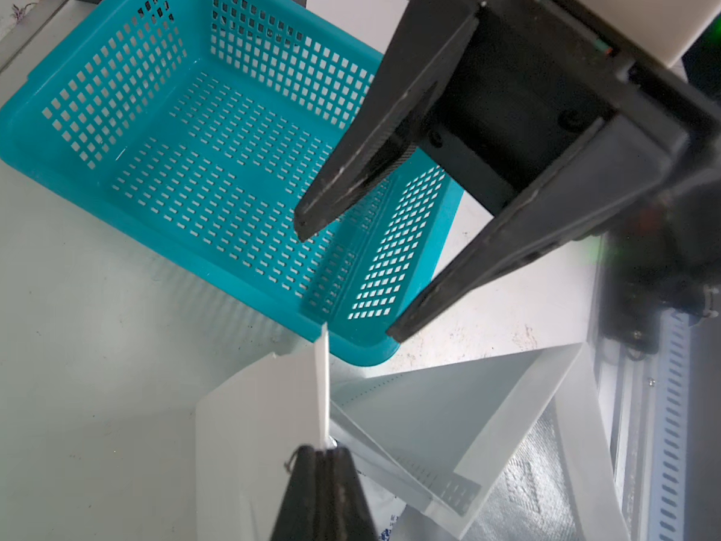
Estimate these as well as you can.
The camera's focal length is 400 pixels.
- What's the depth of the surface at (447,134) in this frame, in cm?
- Roughly 15.3 centimeters.
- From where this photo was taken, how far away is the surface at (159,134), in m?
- Roughly 0.414 meters.
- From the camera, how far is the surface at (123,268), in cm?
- Approximately 37.4 centimeters.
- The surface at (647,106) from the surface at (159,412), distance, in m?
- Just about 0.386 meters.
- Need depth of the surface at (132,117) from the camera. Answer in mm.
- I'd say 393 millimeters.
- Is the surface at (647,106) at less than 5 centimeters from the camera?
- nope
